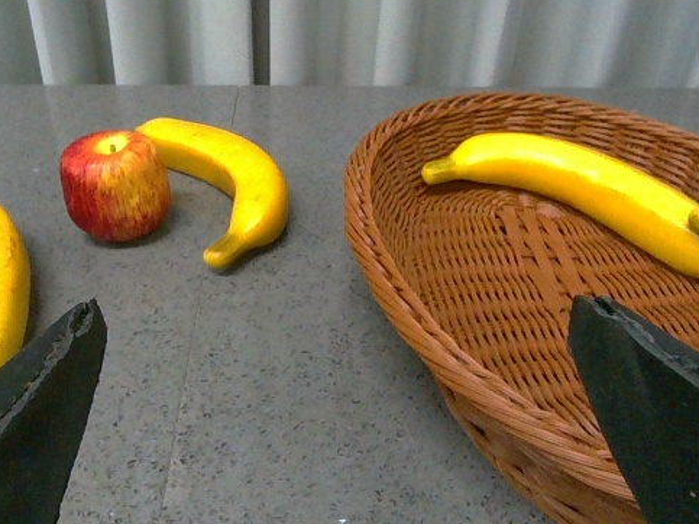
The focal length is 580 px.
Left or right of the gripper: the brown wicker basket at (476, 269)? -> right
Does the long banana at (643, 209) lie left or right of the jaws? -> right
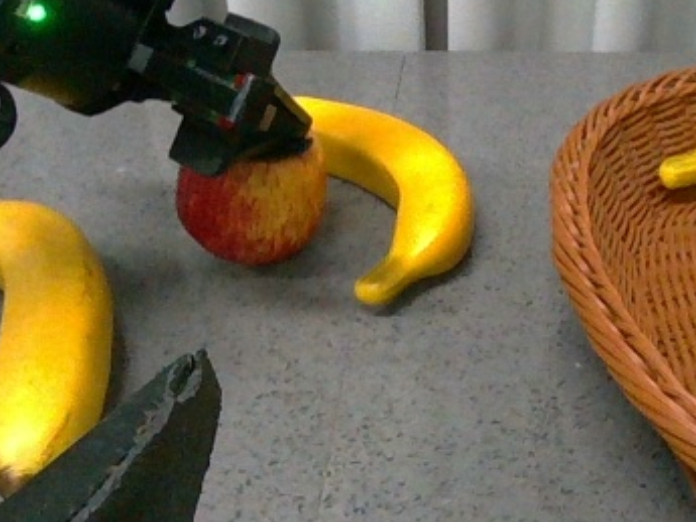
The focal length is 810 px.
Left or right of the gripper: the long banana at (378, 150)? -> left
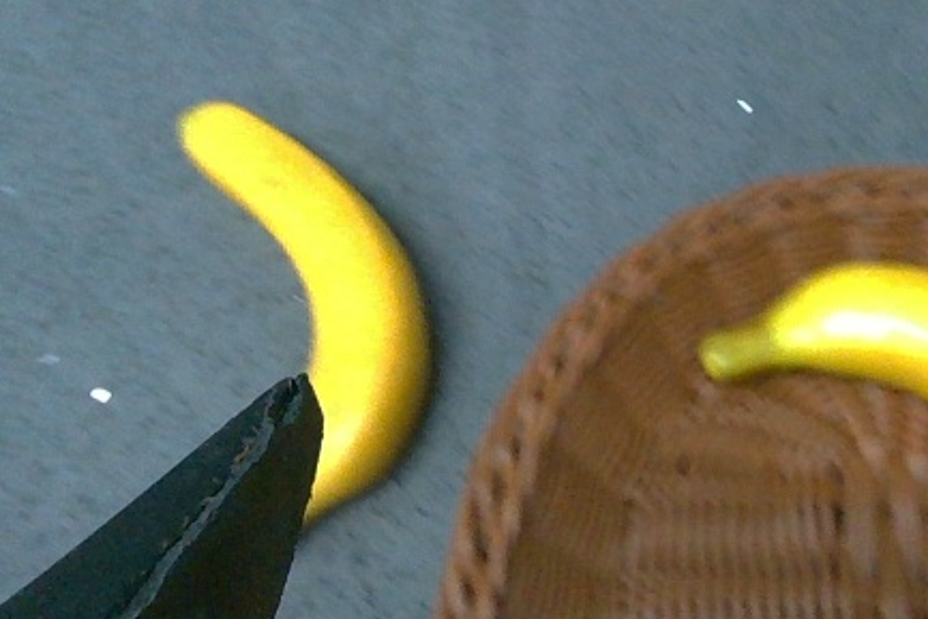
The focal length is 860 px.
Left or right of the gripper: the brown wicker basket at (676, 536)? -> right
